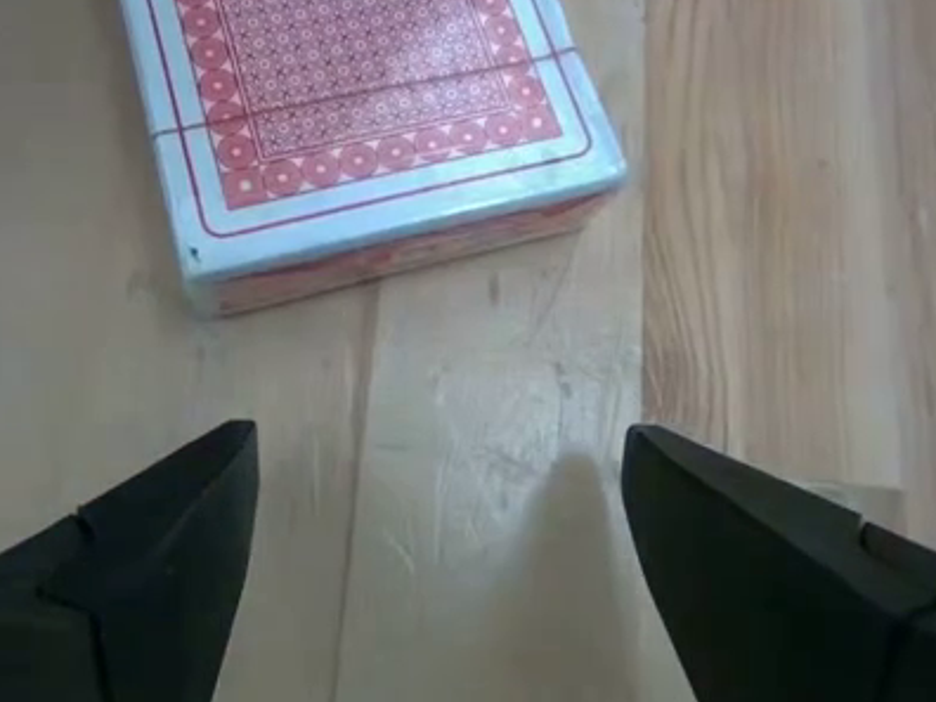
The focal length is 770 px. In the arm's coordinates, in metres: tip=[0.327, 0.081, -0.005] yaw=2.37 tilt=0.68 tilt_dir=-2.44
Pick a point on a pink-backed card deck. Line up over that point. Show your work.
Pink-backed card deck: pixel (384, 138)
Spot straight below the gripper: (436, 461)
Error right in the image ≈ -0.009 m
Error up in the image ≈ 0.044 m
Image right, in the arm's axes = (cos(yaw), sin(yaw)) = (cos(2.37), sin(2.37)) = (-0.717, 0.697)
Image up, in the arm's axes = (-sin(yaw), cos(yaw)) = (-0.697, -0.717)
Move = error right × image right + error up × image up = -0.009 × (-0.717, 0.697) + 0.044 × (-0.697, -0.717) = (-0.024, -0.038) m
New position = tip + move = (0.327, 0.081) + (-0.024, -0.038) = (0.303, 0.043) m
Distance to move = √((-0.024)² + (-0.038)²) = 0.045 m
Already lined up (within 0.02 m)? 0.045 ≥ 0.02, so no
